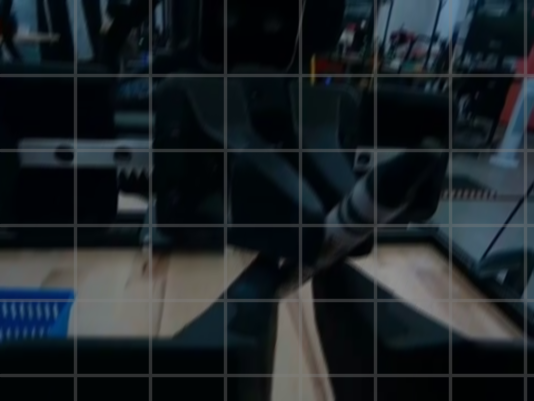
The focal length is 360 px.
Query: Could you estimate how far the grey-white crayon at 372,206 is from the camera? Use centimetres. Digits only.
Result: 6.8
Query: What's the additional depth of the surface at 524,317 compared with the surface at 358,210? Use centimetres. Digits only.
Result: 32.9
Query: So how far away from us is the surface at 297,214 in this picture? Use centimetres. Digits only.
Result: 8.6
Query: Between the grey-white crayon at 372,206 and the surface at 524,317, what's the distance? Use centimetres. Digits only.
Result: 44.3
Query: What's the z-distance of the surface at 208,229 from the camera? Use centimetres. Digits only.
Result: 13.3
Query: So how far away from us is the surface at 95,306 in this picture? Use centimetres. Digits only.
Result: 37.2
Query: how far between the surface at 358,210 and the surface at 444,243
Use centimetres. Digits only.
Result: 51.8
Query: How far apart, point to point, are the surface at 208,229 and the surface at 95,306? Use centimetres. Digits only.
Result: 30.4
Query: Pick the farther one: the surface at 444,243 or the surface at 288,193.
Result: surface at 444,243
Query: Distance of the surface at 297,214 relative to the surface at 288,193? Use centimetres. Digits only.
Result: 0.6
